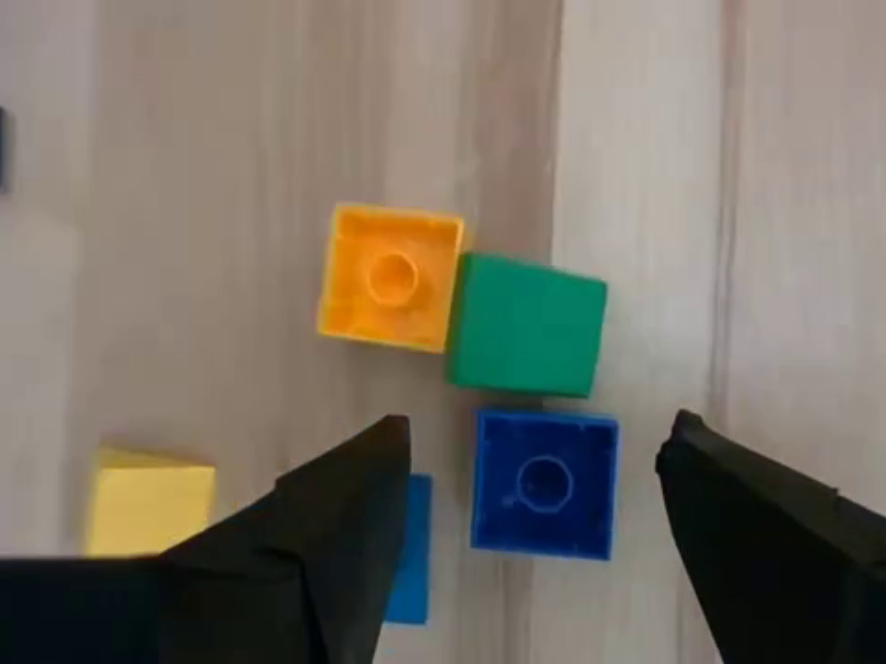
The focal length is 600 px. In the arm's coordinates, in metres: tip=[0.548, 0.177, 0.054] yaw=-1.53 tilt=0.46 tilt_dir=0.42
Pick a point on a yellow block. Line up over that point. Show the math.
Yellow block: pixel (152, 502)
Spot straight below the gripper: (552, 424)
Offset right in the picture ≈ -0.105 m
Offset up in the picture ≈ -0.022 m
Picture right, in the arm's axes = (cos(yaw), sin(yaw)) = (cos(-1.53), sin(-1.53)) = (0.041, -0.999)
Picture up, in the arm's axes = (-sin(yaw), cos(yaw)) = (0.999, 0.041)
Move = offset right × picture right + offset up × picture up = -0.105 × (0.041, -0.999) + (-0.022) × (0.999, 0.041) = (-0.026, 0.104) m
Goal = tip + move = (0.548, 0.177) + (-0.026, 0.104) = (0.522, 0.281) m
Length of the move = √((-0.026)² + 0.104²) = 0.107 m
Already lined up (within 0.02 m)? 0.107 ≥ 0.02, so no
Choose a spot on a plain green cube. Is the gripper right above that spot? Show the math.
Plain green cube: pixel (528, 323)
Spot straight below the gripper: (552, 424)
Offset right in the picture ≈ -0.004 m
Offset up in the picture ≈ 0.023 m
Picture right, in the arm's axes = (cos(yaw), sin(yaw)) = (cos(-1.53), sin(-1.53)) = (0.041, -0.999)
Picture up, in the arm's axes = (-sin(yaw), cos(yaw)) = (0.999, 0.041)
Move = offset right × picture right + offset up × picture up = -0.004 × (0.041, -0.999) + 0.023 × (0.999, 0.041) = (0.023, 0.005) m
Goal = tip + move = (0.548, 0.177) + (0.023, 0.005) = (0.571, 0.182) m
Length of the move = √(0.023² + 0.005²) = 0.024 m
Lined up (within 0.02 m)? 0.024 ≥ 0.02, so no
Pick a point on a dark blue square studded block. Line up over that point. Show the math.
Dark blue square studded block: pixel (543, 484)
Spot straight below the gripper: (552, 424)
Offset right in the picture ≈ -0.003 m
Offset up in the picture ≈ -0.013 m
Picture right, in the arm's axes = (cos(yaw), sin(yaw)) = (cos(-1.53), sin(-1.53)) = (0.041, -0.999)
Picture up, in the arm's axes = (-sin(yaw), cos(yaw)) = (0.999, 0.041)
Move = offset right × picture right + offset up × picture up = -0.003 × (0.041, -0.999) + (-0.013) × (0.999, 0.041) = (-0.013, 0.002) m
Goal = tip + move = (0.548, 0.177) + (-0.013, 0.002) = (0.535, 0.179) m
Length of the move = √((-0.013)² + 0.002²) = 0.013 m
Already lined up (within 0.02 m)? 0.013 < 0.02, so yes
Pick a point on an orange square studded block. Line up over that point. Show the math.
Orange square studded block: pixel (392, 277)
Spot straight below the gripper: (552, 424)
Offset right in the picture ≈ -0.037 m
Offset up in the picture ≈ 0.035 m
Picture right, in the arm's axes = (cos(yaw), sin(yaw)) = (cos(-1.53), sin(-1.53)) = (0.041, -0.999)
Picture up, in the arm's axes = (-sin(yaw), cos(yaw)) = (0.999, 0.041)
Move = offset right × picture right + offset up × picture up = -0.037 × (0.041, -0.999) + 0.035 × (0.999, 0.041) = (0.033, 0.038) m
Goal = tip + move = (0.548, 0.177) + (0.033, 0.038) = (0.581, 0.215) m
Length of the move = √(0.033² + 0.038²) = 0.050 m
Already lined up (within 0.02 m)? 0.050 ≥ 0.02, so no
